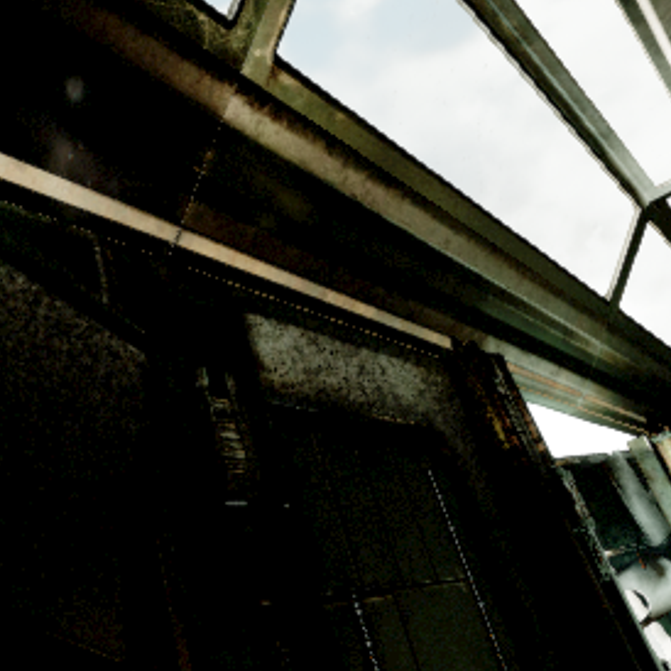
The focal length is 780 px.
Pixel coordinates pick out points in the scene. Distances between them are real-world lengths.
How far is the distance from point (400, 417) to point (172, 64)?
147 cm

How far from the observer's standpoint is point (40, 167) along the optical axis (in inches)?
61.8

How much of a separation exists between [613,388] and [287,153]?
12.6 feet

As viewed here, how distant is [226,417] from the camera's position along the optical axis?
1.98m

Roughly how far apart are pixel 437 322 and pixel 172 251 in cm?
155

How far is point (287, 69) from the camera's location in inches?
82.4

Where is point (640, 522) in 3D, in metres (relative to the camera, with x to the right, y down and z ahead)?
(2.12, 1.25, 6.68)

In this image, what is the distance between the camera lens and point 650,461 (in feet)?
21.6

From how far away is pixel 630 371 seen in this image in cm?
570

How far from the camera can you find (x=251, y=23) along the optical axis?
192 cm

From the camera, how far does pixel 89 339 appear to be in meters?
1.53

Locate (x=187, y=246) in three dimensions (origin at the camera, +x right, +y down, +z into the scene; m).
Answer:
(-0.39, -0.24, 2.02)

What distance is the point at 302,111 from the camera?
86.8 inches

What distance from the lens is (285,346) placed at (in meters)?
2.32

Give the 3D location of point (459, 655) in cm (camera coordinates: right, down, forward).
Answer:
(30, 82, 246)

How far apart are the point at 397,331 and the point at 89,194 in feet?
5.23
